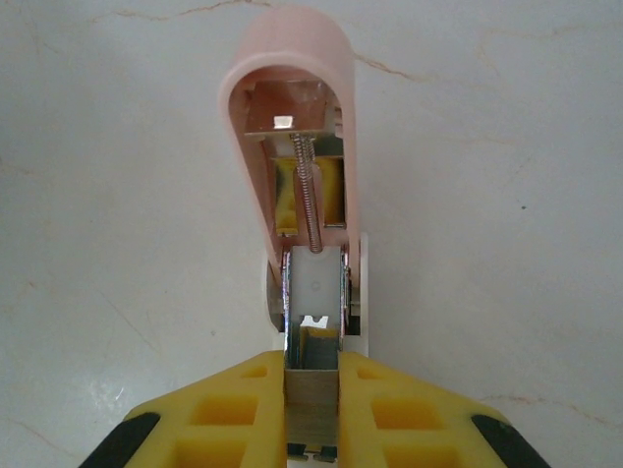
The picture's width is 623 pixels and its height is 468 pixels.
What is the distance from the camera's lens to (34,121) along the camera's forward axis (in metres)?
0.146

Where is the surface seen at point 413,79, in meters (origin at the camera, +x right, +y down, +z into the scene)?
(0.034, -0.051, 0.128)

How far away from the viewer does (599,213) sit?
0.112 meters

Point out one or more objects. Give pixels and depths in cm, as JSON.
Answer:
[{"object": "open pink-and-white stapler", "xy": [296, 146], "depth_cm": 6.8}]

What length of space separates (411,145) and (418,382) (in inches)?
3.01

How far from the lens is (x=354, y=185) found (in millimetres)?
74

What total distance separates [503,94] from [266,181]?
0.090 meters

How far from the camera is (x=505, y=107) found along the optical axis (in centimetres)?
12.2

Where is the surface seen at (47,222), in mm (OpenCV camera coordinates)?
(-95, -4, 138)

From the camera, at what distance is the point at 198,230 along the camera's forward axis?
129 millimetres

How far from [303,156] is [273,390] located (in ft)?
0.143

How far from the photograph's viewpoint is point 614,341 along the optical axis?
4.17 inches

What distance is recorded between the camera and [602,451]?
0.102 meters

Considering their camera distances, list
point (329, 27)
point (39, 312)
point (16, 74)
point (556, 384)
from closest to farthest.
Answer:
point (329, 27) → point (556, 384) → point (39, 312) → point (16, 74)

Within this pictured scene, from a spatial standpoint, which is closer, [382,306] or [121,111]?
[382,306]

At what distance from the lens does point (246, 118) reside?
0.213 feet

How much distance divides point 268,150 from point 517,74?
9.5 cm

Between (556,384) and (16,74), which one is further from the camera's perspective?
(16,74)
